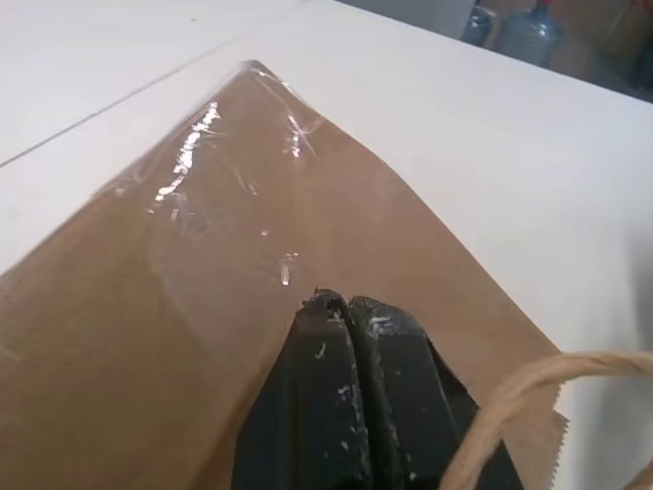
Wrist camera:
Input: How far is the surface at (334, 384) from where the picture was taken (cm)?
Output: approx. 6.6 centimetres
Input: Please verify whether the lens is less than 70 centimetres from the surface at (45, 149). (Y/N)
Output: Y
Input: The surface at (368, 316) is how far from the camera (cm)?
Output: approx. 7.9 centimetres
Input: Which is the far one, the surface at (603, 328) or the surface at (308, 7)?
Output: the surface at (308, 7)
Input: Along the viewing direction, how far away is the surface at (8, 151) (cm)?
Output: approx. 30.4 centimetres
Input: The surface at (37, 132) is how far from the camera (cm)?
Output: approx. 32.3 centimetres
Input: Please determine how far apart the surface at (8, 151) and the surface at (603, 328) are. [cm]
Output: approx. 34.6 centimetres
